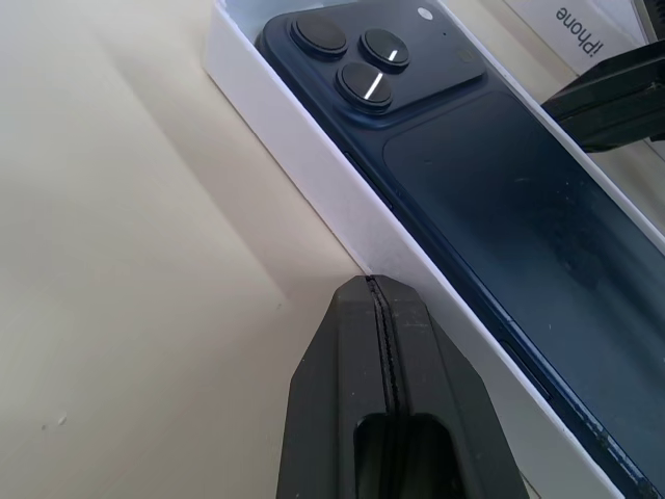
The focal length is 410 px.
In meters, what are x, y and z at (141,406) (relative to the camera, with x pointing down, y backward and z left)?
(0.030, -0.079, 0.037)

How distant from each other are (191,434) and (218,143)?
0.073 m

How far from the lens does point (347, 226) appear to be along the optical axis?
104mm

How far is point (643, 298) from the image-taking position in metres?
0.110

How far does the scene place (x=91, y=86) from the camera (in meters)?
0.106

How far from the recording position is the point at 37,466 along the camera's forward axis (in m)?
0.070

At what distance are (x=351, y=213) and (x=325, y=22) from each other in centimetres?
5.4

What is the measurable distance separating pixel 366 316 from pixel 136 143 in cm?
7.4

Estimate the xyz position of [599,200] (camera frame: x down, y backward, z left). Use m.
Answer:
(-0.016, -0.123, -0.081)

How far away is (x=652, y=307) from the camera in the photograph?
110 millimetres

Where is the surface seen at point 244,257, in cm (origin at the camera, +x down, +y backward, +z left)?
(0.1, -9.9, 2.1)

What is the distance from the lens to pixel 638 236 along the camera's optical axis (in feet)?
0.401

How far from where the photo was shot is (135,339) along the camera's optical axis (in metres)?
0.083

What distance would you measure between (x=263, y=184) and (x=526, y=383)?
79 millimetres

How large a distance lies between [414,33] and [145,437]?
0.129 metres

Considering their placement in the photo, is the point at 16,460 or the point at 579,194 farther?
the point at 579,194

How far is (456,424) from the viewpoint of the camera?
2.23 inches

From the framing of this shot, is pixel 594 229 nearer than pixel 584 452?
No

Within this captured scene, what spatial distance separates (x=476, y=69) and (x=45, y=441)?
0.146 m

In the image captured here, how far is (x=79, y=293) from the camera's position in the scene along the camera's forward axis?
0.083 m

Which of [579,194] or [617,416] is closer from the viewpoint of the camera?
[617,416]
